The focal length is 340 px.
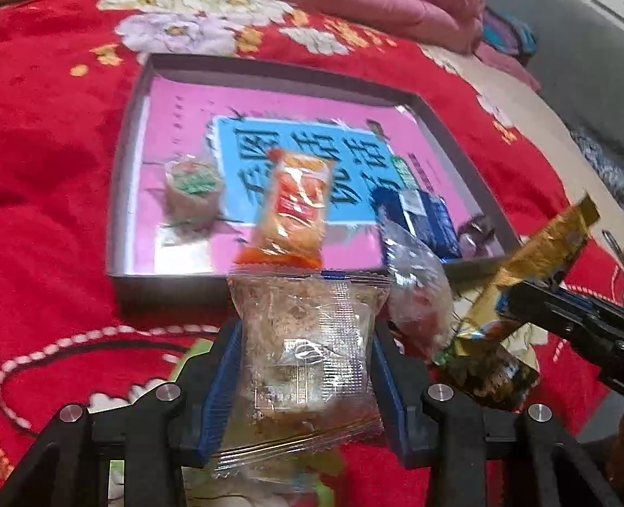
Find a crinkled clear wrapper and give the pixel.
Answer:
(412, 287)

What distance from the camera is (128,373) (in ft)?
0.438

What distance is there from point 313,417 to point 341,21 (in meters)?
0.624

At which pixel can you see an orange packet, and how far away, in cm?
(296,210), 19.7 cm

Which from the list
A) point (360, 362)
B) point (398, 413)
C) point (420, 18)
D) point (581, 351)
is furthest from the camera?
point (420, 18)

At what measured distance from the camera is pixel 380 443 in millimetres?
157

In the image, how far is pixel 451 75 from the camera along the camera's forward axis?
520mm

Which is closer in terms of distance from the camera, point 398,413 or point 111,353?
point 398,413

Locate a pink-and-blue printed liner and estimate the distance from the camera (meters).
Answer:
[134,171], 0.197 meters

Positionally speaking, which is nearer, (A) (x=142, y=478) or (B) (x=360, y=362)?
(A) (x=142, y=478)

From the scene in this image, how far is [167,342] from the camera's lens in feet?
0.490

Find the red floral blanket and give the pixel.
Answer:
(2, 171)

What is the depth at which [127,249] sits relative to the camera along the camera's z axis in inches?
6.64

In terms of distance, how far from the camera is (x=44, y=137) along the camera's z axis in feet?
0.582

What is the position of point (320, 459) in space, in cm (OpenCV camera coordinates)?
(0.4, 9.2, 13.2)

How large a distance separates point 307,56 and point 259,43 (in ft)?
0.201

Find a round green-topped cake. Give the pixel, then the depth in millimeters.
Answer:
(194, 193), 178 millimeters

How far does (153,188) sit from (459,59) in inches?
39.40

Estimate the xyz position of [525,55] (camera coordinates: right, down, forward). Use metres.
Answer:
(1.039, -0.939, 1.189)

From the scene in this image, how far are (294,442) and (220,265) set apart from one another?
116 mm

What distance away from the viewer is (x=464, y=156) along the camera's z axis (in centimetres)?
31.2

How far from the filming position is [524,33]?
1133mm
